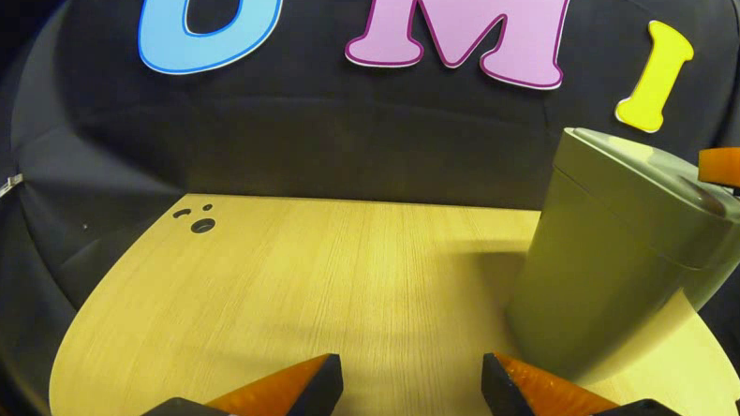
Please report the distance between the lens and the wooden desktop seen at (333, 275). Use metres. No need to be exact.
About 0.46 m.

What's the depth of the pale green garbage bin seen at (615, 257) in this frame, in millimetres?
About 160 mm.

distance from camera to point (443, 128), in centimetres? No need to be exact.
About 50 cm.

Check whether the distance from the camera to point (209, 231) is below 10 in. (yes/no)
No.

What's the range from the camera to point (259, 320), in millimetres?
About 363 mm.

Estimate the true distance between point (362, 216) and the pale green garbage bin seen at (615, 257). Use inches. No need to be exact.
About 20 in.

